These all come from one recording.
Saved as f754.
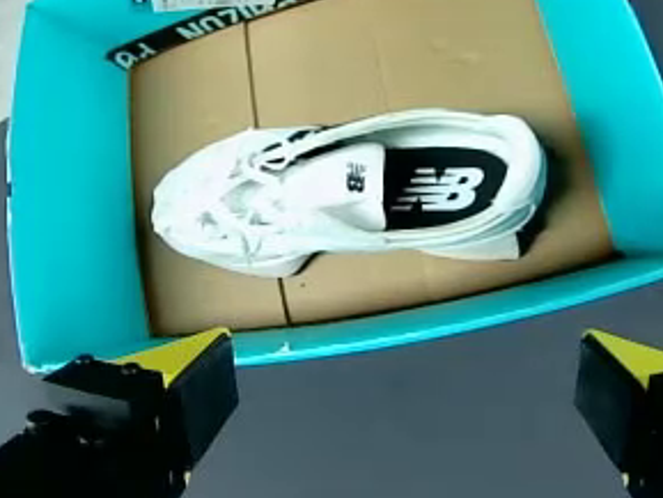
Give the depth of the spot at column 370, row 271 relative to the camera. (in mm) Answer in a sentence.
The distance between the camera and the spot at column 370, row 271 comes out to 362 mm.
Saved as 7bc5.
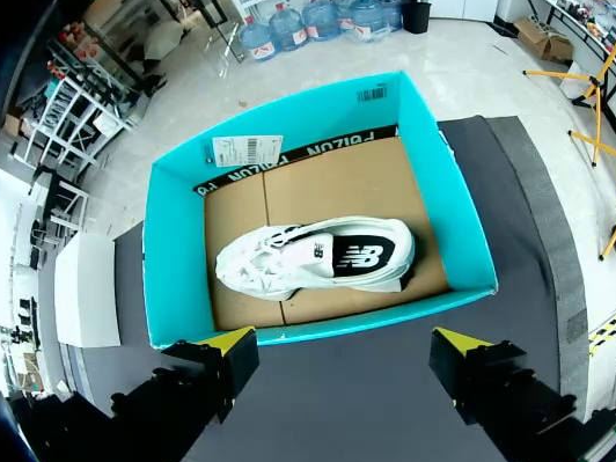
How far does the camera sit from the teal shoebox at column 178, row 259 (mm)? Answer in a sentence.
The distance between the lens and the teal shoebox at column 178, row 259 is 357 mm.
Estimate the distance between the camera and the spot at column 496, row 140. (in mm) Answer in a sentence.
From where the picture was taken, the spot at column 496, row 140 is about 333 mm away.
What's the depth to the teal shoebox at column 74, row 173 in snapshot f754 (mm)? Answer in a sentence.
The camera is separated from the teal shoebox at column 74, row 173 in snapshot f754 by 357 mm.
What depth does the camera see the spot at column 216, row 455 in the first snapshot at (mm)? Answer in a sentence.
The spot at column 216, row 455 in the first snapshot lies at roughly 403 mm from the camera.
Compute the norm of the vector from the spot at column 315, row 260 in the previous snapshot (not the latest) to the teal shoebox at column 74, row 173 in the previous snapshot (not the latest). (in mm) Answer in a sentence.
The direct distance between the spot at column 315, row 260 in the previous snapshot (not the latest) and the teal shoebox at column 74, row 173 in the previous snapshot (not the latest) works out to 213 mm.
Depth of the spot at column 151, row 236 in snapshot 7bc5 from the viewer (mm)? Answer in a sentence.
The camera is separated from the spot at column 151, row 236 in snapshot 7bc5 by 309 mm.
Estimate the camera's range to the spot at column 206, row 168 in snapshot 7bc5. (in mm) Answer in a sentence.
The distance between the lens and the spot at column 206, row 168 in snapshot 7bc5 is 390 mm.
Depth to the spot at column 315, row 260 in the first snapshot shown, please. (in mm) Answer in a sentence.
The estimated depth of the spot at column 315, row 260 in the first snapshot shown from the camera is 375 mm.
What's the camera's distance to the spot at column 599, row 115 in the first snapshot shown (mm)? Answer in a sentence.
The depth at the spot at column 599, row 115 in the first snapshot shown is 265 mm.
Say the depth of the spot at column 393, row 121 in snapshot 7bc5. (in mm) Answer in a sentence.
The distance between the lens and the spot at column 393, row 121 in snapshot 7bc5 is 342 mm.
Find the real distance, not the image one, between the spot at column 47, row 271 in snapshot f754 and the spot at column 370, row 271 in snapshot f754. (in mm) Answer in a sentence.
Taking depth into account, the spot at column 47, row 271 in snapshot f754 and the spot at column 370, row 271 in snapshot f754 are 245 mm apart.
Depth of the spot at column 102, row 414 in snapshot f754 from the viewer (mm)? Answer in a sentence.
The photo places the spot at column 102, row 414 in snapshot f754 at a depth of 76 mm.
